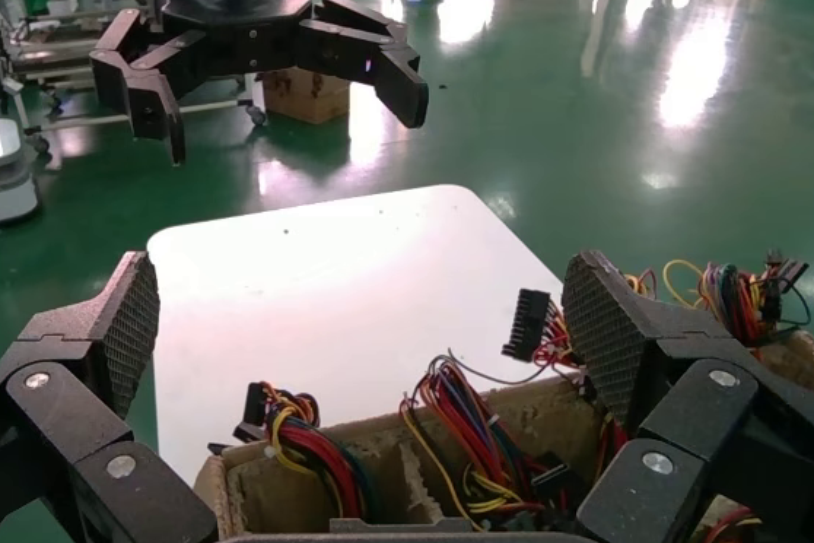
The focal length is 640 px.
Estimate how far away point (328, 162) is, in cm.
263.9
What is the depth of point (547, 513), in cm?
35.3
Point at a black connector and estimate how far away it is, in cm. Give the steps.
Pixel: (531, 301)
Edge pixels: (517, 358), (539, 291)
Span in pixels = √((539 - 517)² + (358 - 291)²) = 71 px
True span ≈ 4.7 cm
Depth = focal length × true span / span in pixels = 640 × 4.7 / 71 = 42.4 cm
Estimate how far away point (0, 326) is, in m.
1.82
